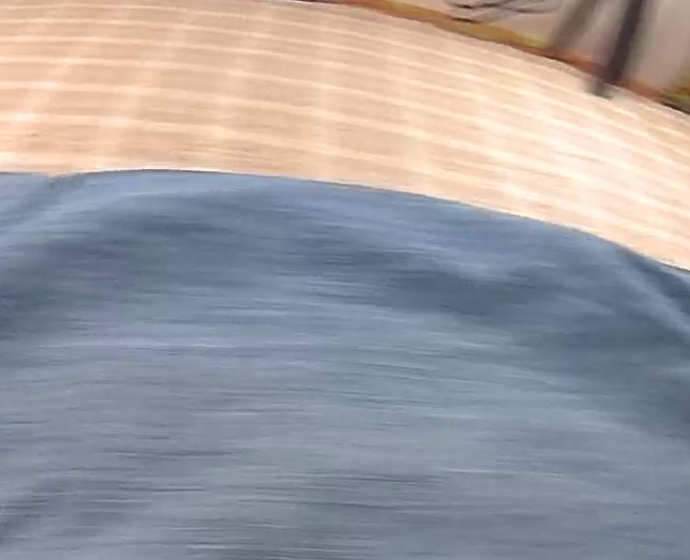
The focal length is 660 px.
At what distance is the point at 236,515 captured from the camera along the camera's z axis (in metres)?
0.15

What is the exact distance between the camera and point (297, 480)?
16.0cm

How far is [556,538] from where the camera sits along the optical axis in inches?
6.40

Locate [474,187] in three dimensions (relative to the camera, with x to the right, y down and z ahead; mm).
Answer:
(62, -46, 314)

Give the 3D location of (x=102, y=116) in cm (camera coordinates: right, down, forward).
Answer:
(-11.4, -8.4, 29.7)

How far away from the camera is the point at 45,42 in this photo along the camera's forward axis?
36.8 cm

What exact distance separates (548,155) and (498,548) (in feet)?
0.88

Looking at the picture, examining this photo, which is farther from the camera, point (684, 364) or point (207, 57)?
point (207, 57)

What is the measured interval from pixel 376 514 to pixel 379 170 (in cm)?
18.3

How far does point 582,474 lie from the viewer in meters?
0.18

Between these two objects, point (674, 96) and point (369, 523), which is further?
point (674, 96)

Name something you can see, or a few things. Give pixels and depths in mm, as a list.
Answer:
- jeans [282, 413]: 175 mm
- checked bed [282, 81]: 360 mm

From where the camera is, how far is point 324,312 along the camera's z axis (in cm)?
20.9

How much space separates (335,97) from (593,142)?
17.3cm

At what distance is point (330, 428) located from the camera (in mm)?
175

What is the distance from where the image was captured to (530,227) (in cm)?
27.5

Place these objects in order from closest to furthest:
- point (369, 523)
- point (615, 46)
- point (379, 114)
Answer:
1. point (369, 523)
2. point (379, 114)
3. point (615, 46)

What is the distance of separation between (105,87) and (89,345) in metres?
0.20
